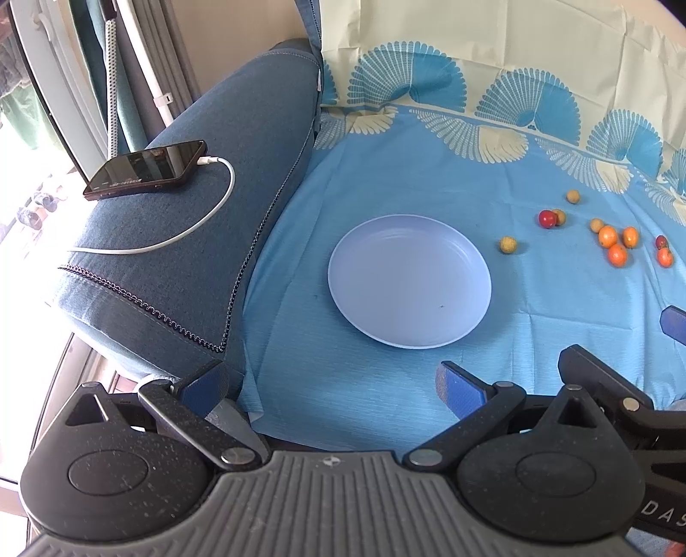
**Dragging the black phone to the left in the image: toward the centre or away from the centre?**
away from the centre

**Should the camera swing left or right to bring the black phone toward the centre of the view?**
left

